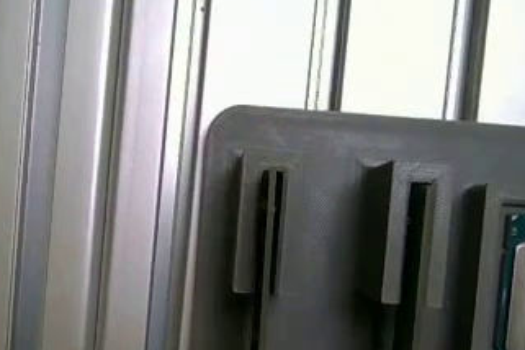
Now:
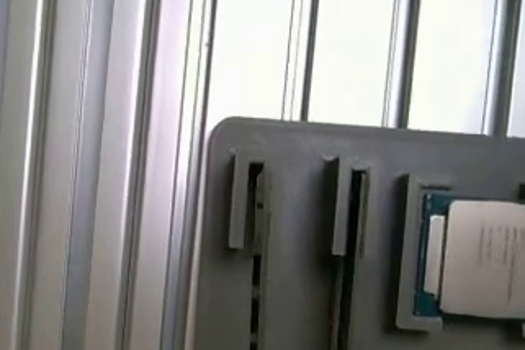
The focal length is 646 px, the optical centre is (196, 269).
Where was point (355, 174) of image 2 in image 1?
[415, 188]
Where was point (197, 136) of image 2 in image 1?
[189, 131]
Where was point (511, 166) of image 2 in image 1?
out of view
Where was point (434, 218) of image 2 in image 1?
[521, 248]
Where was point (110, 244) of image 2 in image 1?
[70, 279]
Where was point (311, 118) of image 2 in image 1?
[346, 107]
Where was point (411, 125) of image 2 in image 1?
[482, 116]
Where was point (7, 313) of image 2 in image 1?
out of view
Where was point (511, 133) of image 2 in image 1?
out of view
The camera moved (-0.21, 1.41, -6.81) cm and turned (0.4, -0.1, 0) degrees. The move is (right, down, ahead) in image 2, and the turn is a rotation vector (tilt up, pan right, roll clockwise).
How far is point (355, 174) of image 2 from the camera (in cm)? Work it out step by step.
Same point in image 1: (415, 188)
Lens distortion: small
Without the rotation = (415, 188) rotated by (-0.4, 0.1, 0) degrees = (416, 193)
Shift in x = 416 − 355 = 61 px
Pixels from centre = 416 − 196 = 220 px
Depth = (focal length × move right − pixels from centre × move ahead) ÷ shift = (646 × (-0.21) − 220 × (-6.81)) ÷ 61 = (-135.66 − (-1498.2)) ÷ 61 = 1362.54 ÷ 61 = 22.3 cm
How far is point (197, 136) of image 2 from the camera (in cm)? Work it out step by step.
Same point in image 1: (189, 131)
Lens distortion: small
Without the rotation = (189, 131) rotated by (-0.4, 0.1, 0) degrees = (190, 136)
Shift in x = 190 − 197 = -7 px, too small to triangulate
Depth ≈ 25.4 cm
